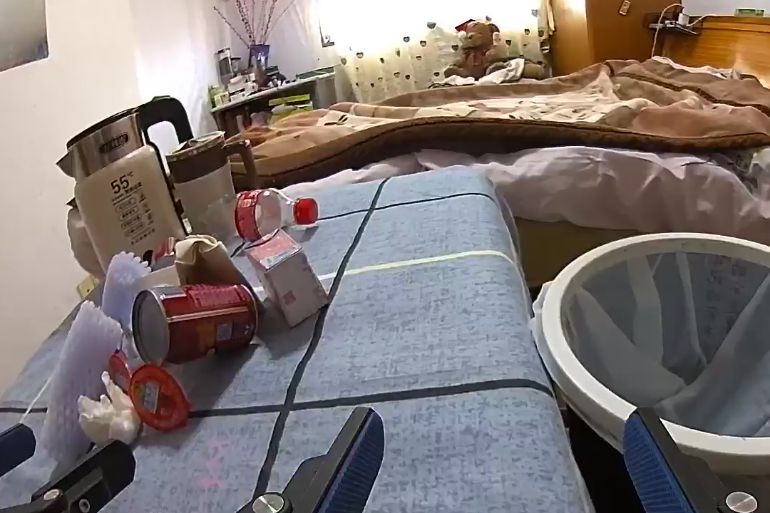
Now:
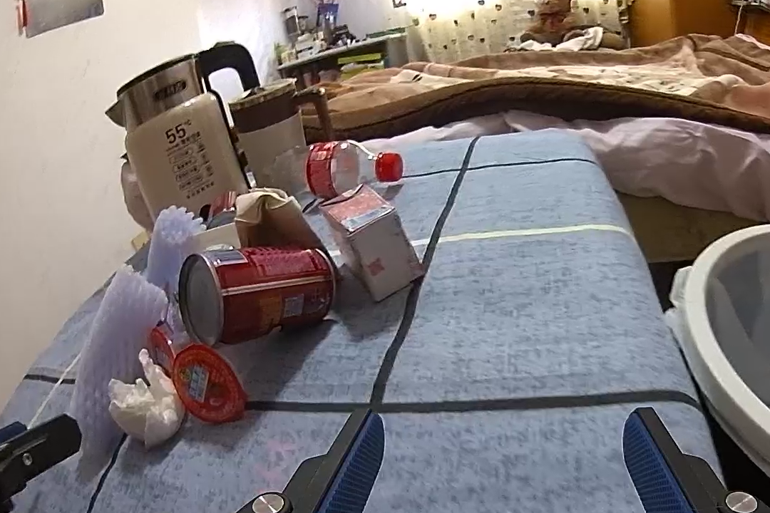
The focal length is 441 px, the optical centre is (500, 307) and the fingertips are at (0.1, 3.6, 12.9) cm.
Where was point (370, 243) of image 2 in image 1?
[283, 278]
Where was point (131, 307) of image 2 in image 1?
[93, 337]
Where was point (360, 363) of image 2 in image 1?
[277, 375]
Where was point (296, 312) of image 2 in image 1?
[227, 337]
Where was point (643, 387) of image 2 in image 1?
[497, 378]
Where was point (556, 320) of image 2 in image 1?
[433, 332]
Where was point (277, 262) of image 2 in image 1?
[210, 296]
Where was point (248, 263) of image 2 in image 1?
[187, 296]
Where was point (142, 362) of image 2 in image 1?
[105, 381]
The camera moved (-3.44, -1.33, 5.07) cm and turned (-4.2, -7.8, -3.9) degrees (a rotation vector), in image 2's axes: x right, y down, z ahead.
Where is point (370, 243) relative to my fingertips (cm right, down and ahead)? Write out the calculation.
Same point in image 1: (283, 278)
Lens distortion: too large to triangulate
Depth by eye ≈ 24.1 cm
Right of the camera ≈ -7.4 cm
Down from the camera ≈ -3.6 cm
From the fingertips = (right, down, depth) - fingertips = (-7.4, -3.6, 24.1) - (0.1, 3.6, 12.9) = (-7.5, -7.2, 11.2) cm
Would closing now pinch that exact spot? no
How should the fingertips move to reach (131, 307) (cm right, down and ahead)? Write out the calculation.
Same point in image 1: (93, 337)
Lens distortion: too large to triangulate
Depth by eye ≈ 18.3 cm
Right of the camera ≈ -20.8 cm
Down from the camera ≈ 0.0 cm
From the fingertips = (right, down, depth) - fingertips = (-20.8, 0.0, 18.3) - (0.1, 3.6, 12.9) = (-20.9, -3.6, 5.4) cm
Would closing now pinch that exact spot? no
